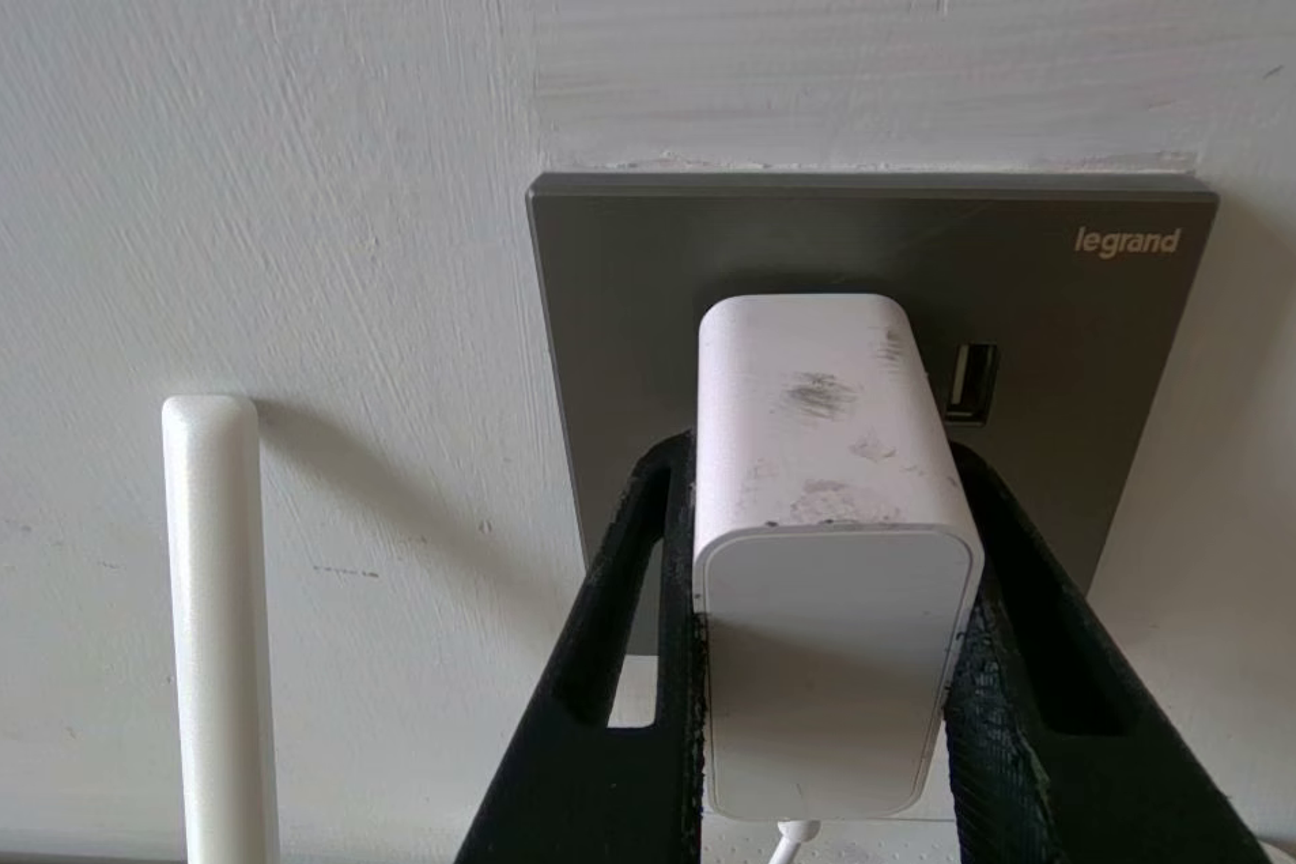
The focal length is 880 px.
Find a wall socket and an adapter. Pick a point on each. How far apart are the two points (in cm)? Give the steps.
Wall socket: at (1064, 353), depth ≈ 12.4 cm
Adapter: at (824, 543), depth ≈ 8.9 cm
Offset in the image plane ≈ 4.5 cm
Depth offset = 12.4 - 8.9 = 3.5 cm
Straight-line distance = sqrt(offset in the image plane^2 + depth offset^2) = sqrt(4.5^2 + 3.5^2) = 5.7 cm
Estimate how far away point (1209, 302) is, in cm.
12.5
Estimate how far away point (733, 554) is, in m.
0.090
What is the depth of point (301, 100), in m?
0.118
